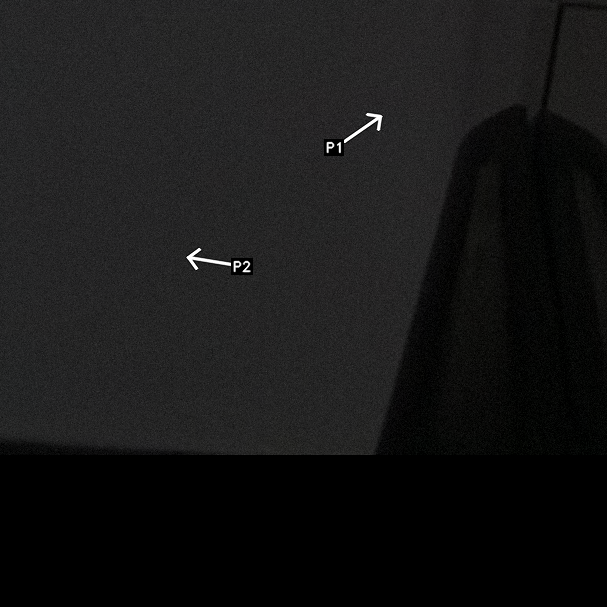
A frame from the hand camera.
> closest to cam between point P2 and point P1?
point P1
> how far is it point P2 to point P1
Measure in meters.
0.199 meters
